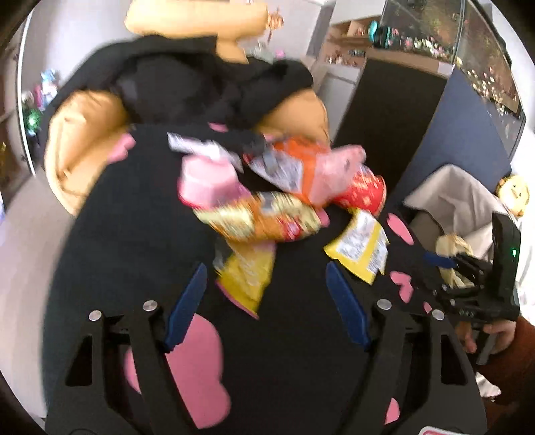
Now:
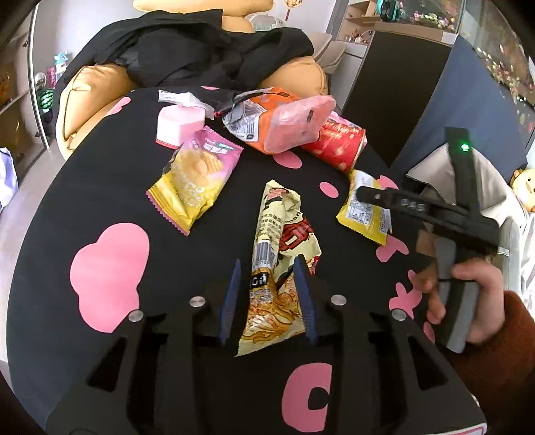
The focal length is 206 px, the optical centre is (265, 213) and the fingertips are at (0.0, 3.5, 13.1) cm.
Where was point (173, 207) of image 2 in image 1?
[242, 293]
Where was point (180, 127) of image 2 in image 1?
[211, 187]
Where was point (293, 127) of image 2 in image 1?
[334, 177]
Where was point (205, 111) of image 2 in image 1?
[234, 163]
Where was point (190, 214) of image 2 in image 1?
[254, 295]
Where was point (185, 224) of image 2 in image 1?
[253, 307]
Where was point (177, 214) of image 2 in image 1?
[246, 299]
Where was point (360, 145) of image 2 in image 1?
[383, 194]
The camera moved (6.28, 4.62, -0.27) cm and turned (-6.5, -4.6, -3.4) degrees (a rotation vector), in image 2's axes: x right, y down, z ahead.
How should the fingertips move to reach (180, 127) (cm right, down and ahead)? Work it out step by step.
Same point in image 1: (211, 187)
Lens distortion: too large to triangulate
Depth by eye ≈ 20.1 cm
Right of the camera ≈ -9.5 cm
Down from the camera ≈ -9.6 cm
From the fingertips = (right, down, depth) − fingertips = (-9.5, -9.6, 20.1) − (0.0, 3.5, 13.1) = (-9.5, -13.1, 7.0) cm
Is that point where the fingertips would close? no
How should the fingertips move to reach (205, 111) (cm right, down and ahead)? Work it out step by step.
Same point in image 1: (234, 163)
Lens distortion: too large to triangulate
Depth by eye ≈ 23.4 cm
Right of the camera ≈ -7.8 cm
Down from the camera ≈ -13.2 cm
From the fingertips = (right, down, depth) − fingertips = (-7.8, -13.2, 23.4) − (0.0, 3.5, 13.1) = (-7.8, -16.7, 10.3) cm
Is that point where the fingertips would close? no
